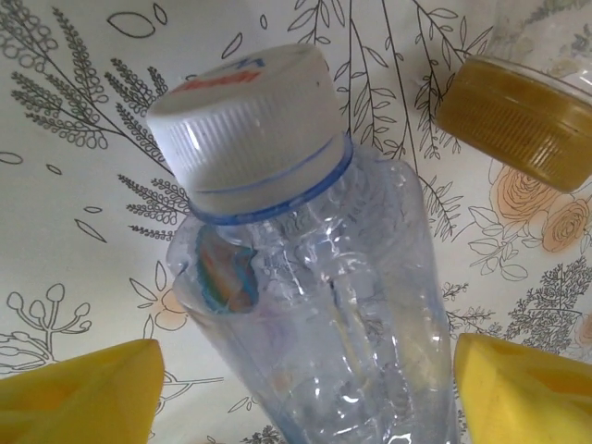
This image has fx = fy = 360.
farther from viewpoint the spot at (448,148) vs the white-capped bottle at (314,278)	the spot at (448,148)
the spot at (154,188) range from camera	0.093 metres
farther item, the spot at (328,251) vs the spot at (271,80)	the spot at (328,251)
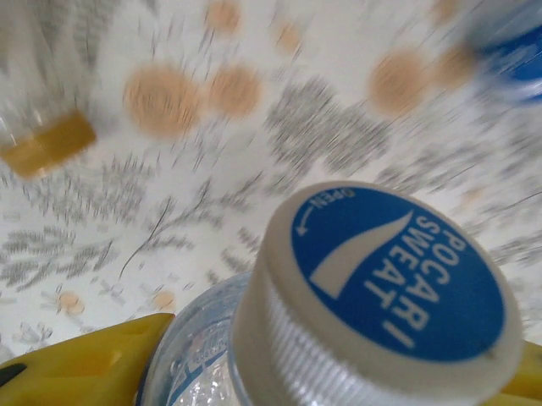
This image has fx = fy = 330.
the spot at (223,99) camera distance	0.191 metres
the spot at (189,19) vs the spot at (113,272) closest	the spot at (189,19)
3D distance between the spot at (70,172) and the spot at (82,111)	0.035 metres
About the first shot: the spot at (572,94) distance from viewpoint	0.074 metres
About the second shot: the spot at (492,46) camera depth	0.189 metres
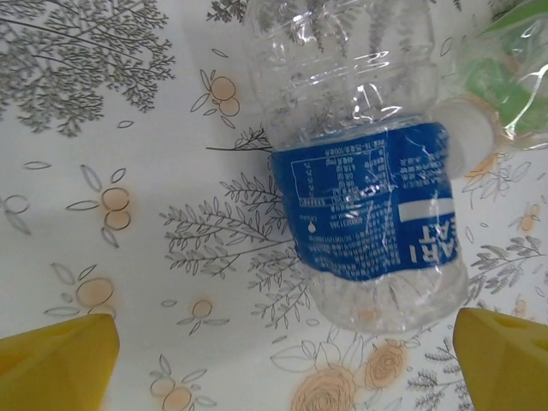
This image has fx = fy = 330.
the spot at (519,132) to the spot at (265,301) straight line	0.139 metres
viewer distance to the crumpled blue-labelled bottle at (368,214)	0.106 metres
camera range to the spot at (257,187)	0.149 metres
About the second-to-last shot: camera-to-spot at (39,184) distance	0.183 metres
